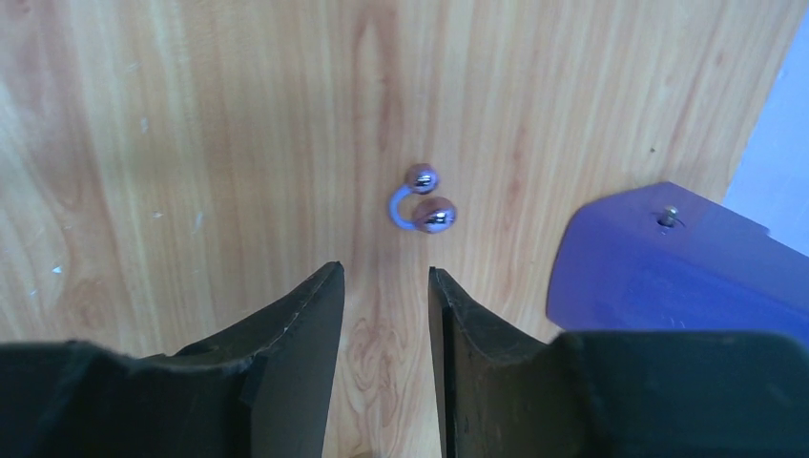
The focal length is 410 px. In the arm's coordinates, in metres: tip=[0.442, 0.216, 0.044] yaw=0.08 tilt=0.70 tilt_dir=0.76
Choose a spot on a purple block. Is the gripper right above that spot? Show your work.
Purple block: pixel (700, 274)
Where the gripper would land: (350, 246)
Offset right in the picture ≈ 0.148 m
Offset up in the picture ≈ -0.028 m
Picture right, in the arm's axes = (cos(yaw), sin(yaw)) = (cos(0.08), sin(0.08)) = (0.997, 0.080)
Picture up, in the arm's axes = (-sin(yaw), cos(yaw)) = (-0.080, 0.997)
Move = offset right × picture right + offset up × picture up = 0.148 × (0.997, 0.080) + (-0.028) × (-0.080, 0.997) = (0.150, -0.016) m
Goal = tip + move = (0.442, 0.216) + (0.150, -0.016) = (0.592, 0.200) m
Distance to move = √(0.150² + (-0.016)²) = 0.151 m
Lined up (within 0.02 m)? 0.151 ≥ 0.02, so no
